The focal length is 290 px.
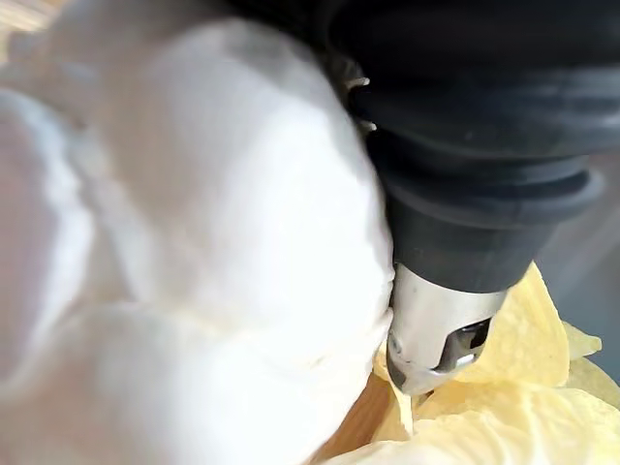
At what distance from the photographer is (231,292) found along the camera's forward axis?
0.198ft

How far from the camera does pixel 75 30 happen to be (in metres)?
0.057

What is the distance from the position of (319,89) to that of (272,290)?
4.4cm

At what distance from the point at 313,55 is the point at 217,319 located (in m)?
0.059

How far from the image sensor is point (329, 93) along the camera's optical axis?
0.063m

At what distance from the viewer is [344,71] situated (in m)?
0.069

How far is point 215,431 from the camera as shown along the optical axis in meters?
0.060

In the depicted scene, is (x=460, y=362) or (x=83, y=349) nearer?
(x=83, y=349)

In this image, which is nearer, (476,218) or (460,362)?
(476,218)

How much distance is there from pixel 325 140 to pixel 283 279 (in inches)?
1.23

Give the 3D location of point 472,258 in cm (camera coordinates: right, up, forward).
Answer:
(3.5, -0.4, 6.7)

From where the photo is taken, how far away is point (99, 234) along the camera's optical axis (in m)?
0.056

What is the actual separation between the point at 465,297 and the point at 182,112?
0.073m

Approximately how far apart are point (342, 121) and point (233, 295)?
0.146ft

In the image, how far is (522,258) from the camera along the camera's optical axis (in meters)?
0.068

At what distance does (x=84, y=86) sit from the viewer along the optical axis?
0.056 metres

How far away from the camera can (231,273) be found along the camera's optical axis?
5.9 cm

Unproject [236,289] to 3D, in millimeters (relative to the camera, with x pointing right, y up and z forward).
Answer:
(-17, -10, 60)

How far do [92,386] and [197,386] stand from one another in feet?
0.063

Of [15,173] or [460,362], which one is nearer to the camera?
[15,173]

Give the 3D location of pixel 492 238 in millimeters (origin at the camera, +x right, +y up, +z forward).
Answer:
(39, 1, 65)
